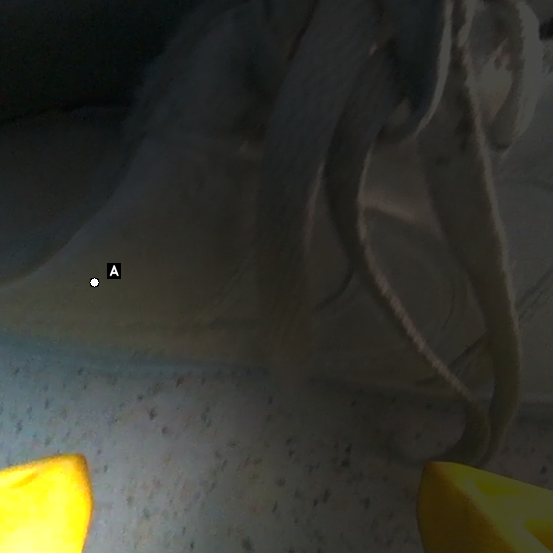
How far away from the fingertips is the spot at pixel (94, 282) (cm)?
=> Roughly 4.8cm
